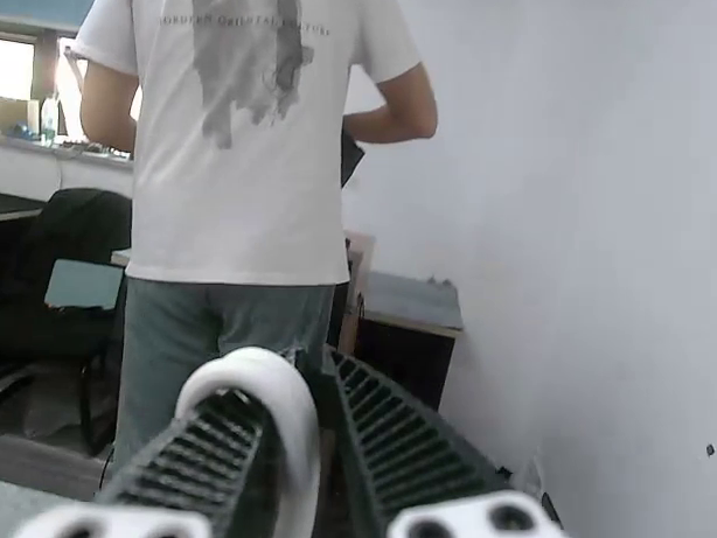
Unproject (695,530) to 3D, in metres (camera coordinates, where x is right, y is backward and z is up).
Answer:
(0.468, -0.745, -0.363)

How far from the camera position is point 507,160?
1.557m

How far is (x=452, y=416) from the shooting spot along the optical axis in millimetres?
1674

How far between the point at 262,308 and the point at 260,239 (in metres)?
0.105

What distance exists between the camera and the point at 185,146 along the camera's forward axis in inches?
29.04

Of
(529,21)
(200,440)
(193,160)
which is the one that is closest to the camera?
(200,440)

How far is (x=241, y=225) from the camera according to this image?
0.755 meters

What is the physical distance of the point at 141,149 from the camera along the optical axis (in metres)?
0.766

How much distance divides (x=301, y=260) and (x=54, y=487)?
1185mm

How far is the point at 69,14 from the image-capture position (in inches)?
71.88

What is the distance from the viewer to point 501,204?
1574 mm

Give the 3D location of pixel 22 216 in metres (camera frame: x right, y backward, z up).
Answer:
(-1.125, -1.755, 0.176)

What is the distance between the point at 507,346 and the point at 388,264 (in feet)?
1.429

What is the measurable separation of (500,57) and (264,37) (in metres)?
1.030

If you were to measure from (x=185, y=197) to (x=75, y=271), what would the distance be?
3.780ft

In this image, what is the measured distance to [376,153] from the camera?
1.628 metres

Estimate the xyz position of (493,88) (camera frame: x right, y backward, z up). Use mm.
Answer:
(391, -1544, 526)

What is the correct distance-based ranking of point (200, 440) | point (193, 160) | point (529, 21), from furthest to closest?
1. point (529, 21)
2. point (193, 160)
3. point (200, 440)

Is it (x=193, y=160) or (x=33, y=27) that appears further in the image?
(x=33, y=27)

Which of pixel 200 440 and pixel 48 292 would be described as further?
pixel 48 292

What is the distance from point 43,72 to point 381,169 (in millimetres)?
1286

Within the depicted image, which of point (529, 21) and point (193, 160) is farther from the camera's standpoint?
point (529, 21)

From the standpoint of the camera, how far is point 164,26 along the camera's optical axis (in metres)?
0.699
